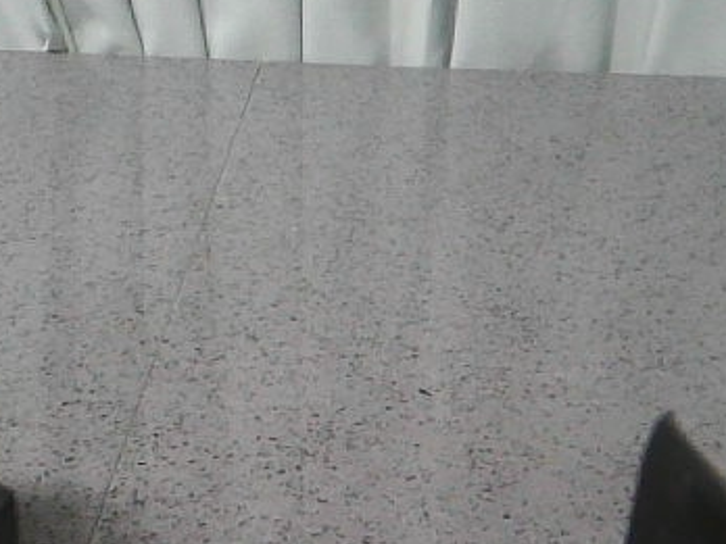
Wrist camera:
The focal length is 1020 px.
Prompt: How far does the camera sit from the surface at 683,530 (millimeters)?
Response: 101 mm

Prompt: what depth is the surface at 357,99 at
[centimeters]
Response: 70.6 cm

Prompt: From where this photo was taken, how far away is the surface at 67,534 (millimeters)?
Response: 382 mm

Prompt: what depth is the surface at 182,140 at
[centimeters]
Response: 64.7 cm

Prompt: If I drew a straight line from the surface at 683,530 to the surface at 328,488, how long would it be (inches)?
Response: 12.4 in

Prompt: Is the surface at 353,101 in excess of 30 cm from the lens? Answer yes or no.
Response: Yes

